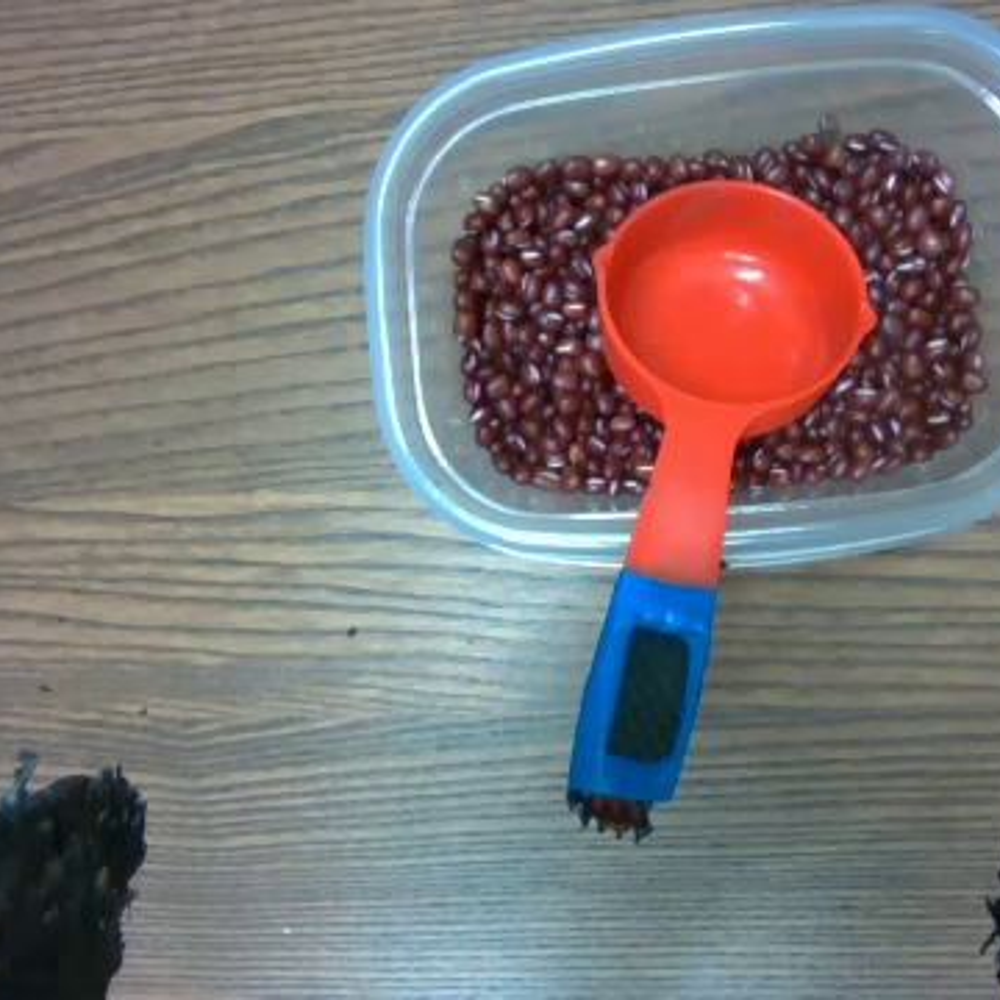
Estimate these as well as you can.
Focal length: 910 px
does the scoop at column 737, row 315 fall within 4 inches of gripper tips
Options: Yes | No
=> No
